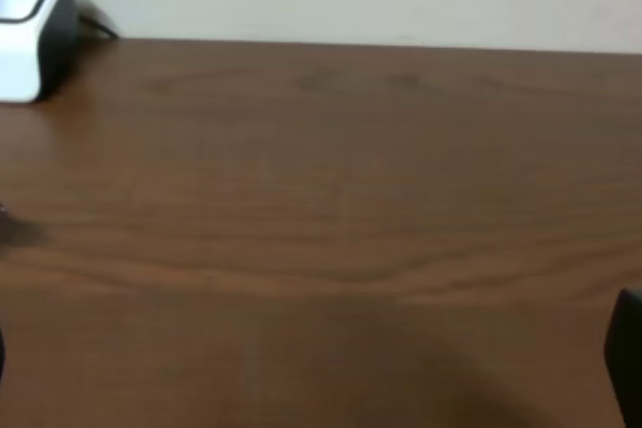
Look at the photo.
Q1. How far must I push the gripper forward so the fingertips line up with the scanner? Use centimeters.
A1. about 38.0 cm

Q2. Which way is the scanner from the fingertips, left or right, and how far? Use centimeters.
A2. left 23.2 cm

